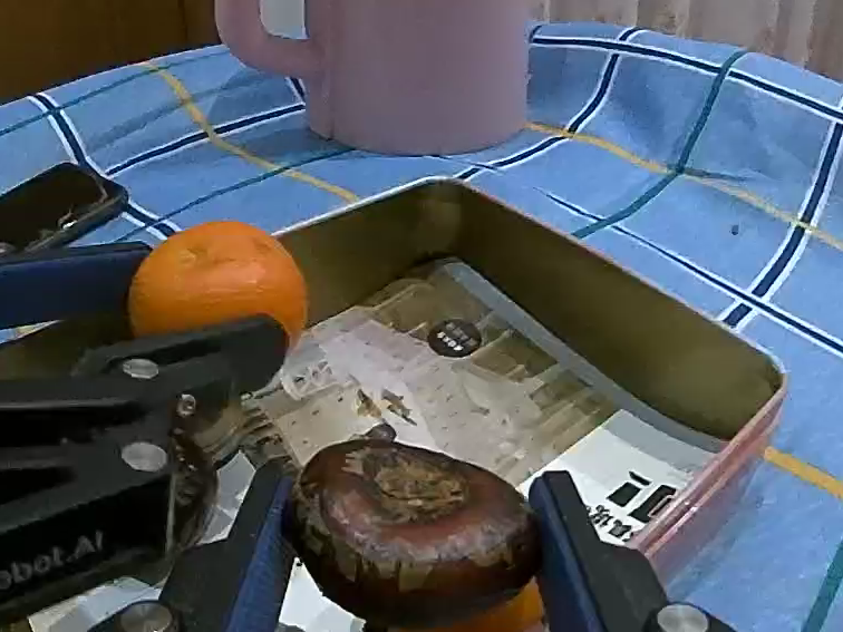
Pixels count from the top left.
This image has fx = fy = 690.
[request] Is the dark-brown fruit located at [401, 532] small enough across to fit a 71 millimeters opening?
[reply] Yes
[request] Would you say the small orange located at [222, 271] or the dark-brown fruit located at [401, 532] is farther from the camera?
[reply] The small orange
